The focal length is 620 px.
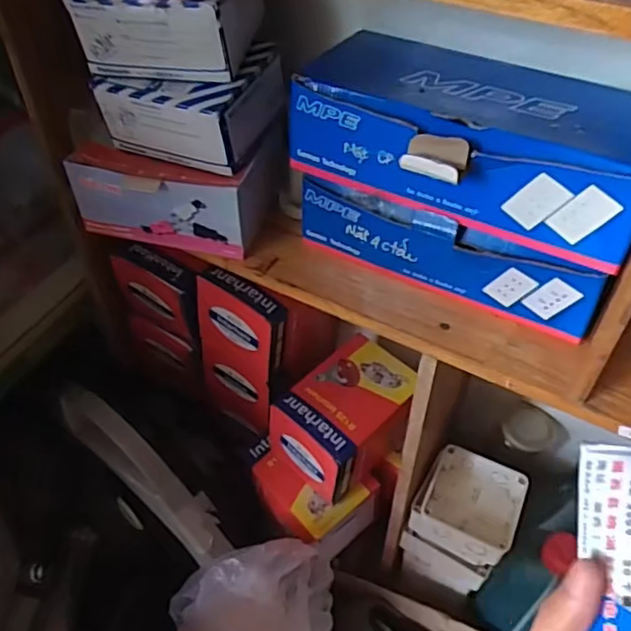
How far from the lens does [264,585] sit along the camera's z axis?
28.41 inches

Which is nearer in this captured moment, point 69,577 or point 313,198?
point 313,198

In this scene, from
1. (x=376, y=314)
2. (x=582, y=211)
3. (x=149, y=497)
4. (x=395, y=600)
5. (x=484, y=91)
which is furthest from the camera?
(x=395, y=600)

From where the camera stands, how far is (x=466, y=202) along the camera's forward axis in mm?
508

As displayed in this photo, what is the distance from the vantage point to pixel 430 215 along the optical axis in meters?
0.538

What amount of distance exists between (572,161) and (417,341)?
202 millimetres

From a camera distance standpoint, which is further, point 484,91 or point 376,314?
point 376,314

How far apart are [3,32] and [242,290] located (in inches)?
14.14

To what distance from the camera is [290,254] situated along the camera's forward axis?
25.01 inches

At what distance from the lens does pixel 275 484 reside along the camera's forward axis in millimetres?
853

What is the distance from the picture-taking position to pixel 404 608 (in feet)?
2.897

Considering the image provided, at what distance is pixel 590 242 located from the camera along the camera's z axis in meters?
0.475

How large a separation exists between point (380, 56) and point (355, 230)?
0.638 ft

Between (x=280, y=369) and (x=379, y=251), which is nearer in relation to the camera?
(x=379, y=251)

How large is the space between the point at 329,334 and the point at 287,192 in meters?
0.331

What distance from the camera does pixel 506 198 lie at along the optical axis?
484 mm

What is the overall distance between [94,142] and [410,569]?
74.8 cm

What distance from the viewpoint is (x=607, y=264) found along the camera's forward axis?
0.476 meters

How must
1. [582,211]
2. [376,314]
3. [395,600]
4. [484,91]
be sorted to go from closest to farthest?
[582,211], [484,91], [376,314], [395,600]

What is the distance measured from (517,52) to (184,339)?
20.95 inches

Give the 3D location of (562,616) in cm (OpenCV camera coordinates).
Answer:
(10.5, 12.8, 26.3)

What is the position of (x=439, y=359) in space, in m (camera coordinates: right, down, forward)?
(0.112, 0.040, 0.557)

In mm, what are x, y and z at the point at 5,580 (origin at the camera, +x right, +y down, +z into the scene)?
(-404, 345, 803)
